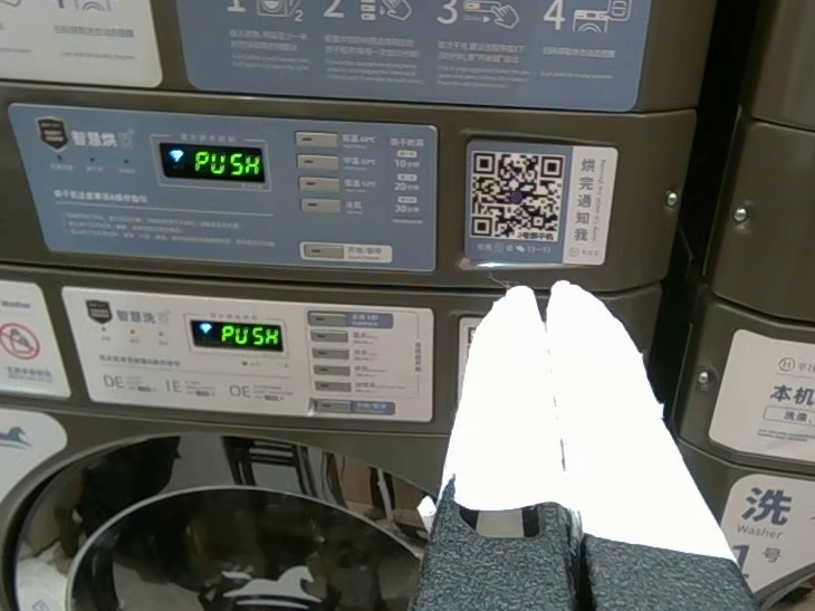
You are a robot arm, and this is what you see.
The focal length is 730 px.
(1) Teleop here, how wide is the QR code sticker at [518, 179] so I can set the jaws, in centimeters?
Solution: roughly 6.3 centimeters
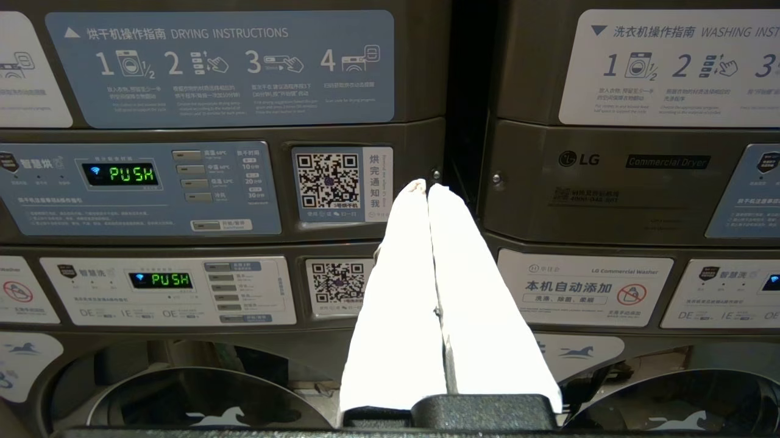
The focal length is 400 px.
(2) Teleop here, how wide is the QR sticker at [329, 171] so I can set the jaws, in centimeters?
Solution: roughly 6.2 centimeters
